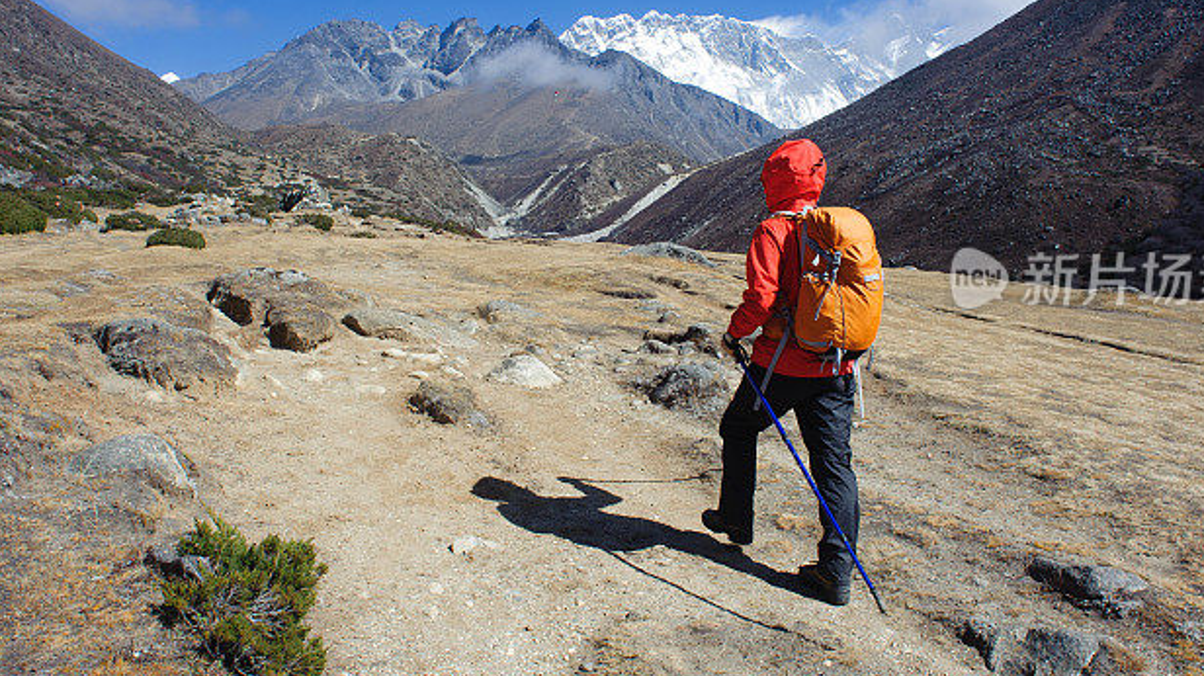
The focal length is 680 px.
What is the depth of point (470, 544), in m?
5.023
